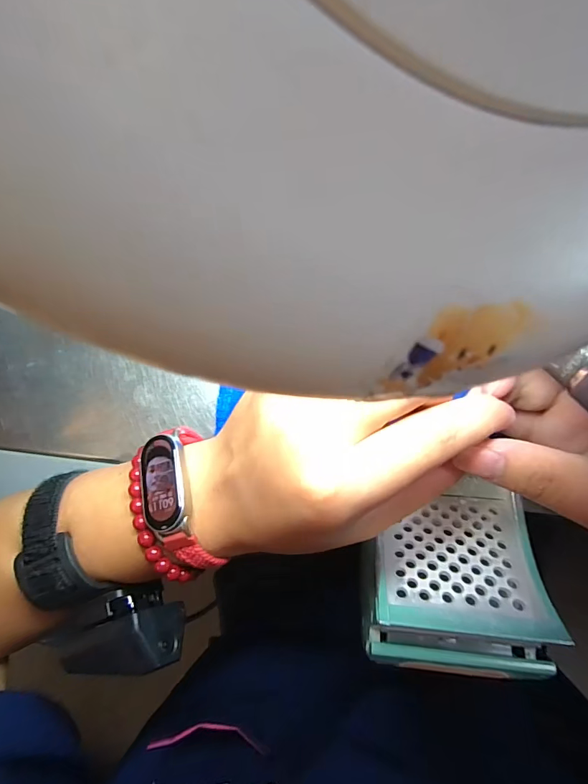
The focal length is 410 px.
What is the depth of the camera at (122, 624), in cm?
22.3
